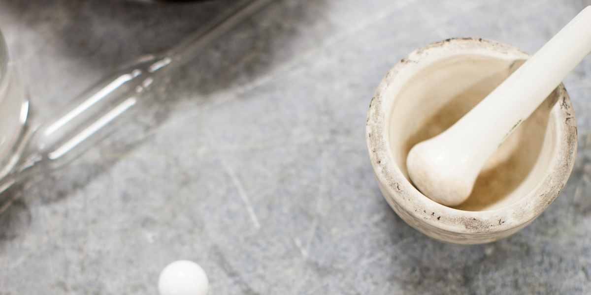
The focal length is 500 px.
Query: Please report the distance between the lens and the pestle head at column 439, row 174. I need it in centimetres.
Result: It's roughly 24.7 cm from the lens.
